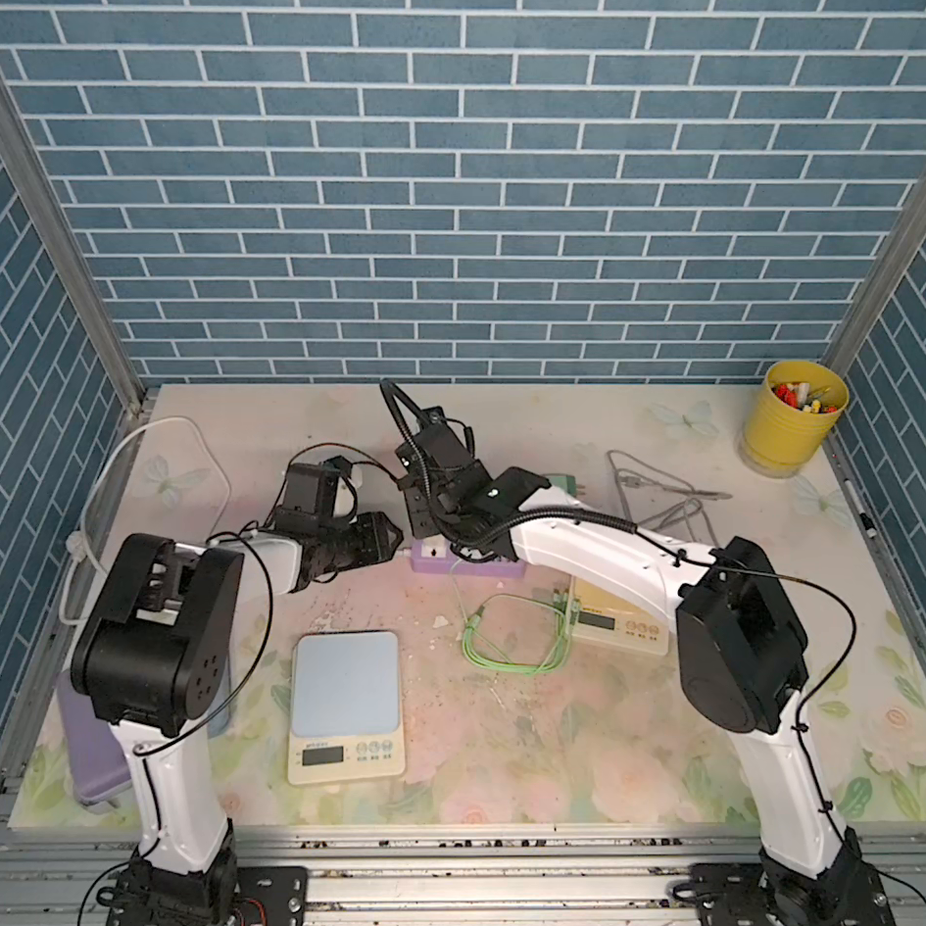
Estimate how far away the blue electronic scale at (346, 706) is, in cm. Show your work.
Actual size ≈ 13.2 cm
Edges: (291, 706), (401, 706)
Size in the image = 401 − 291 = 110 px
Focal length ≈ 720 px
Distance from the camera = focal length × actual size / size in the image = 720 × 13.2 / 110 = 86.4 cm
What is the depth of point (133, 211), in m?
1.009
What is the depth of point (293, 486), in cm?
82.3
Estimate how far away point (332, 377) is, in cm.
124.7
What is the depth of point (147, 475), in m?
1.128
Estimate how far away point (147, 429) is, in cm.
118.1
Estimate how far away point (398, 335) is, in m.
1.176
